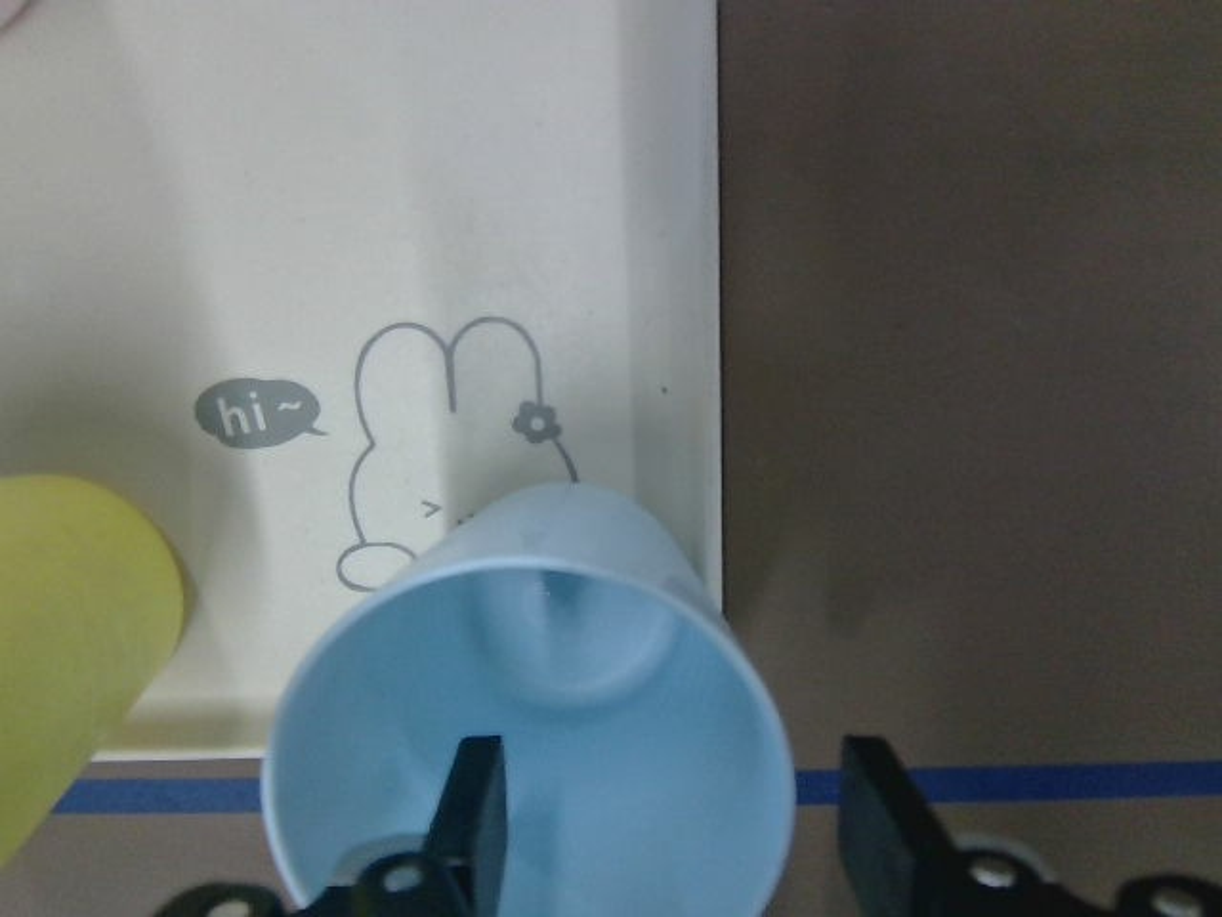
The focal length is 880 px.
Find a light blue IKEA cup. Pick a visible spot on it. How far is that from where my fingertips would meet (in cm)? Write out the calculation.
Where the fingertips would meet: pixel (684, 779), depth ≈ 16.0 cm
Light blue IKEA cup: pixel (558, 629), depth ≈ 21.1 cm
Forward = object depth - fingertip depth = 21.1 - 16.0 = 5.1 cm
Right of the fingertips ≈ -2.6 cm
Down from the fingertips ≈ -1.7 cm
Total distance = sqrt(forward^2 + right^2 + down^2) = sqrt(5.1^2 + (-2.6)^2 + (-1.7)^2) = 6.0 cm
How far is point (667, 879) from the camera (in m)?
0.158
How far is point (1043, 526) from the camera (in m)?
0.208
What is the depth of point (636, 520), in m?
0.187
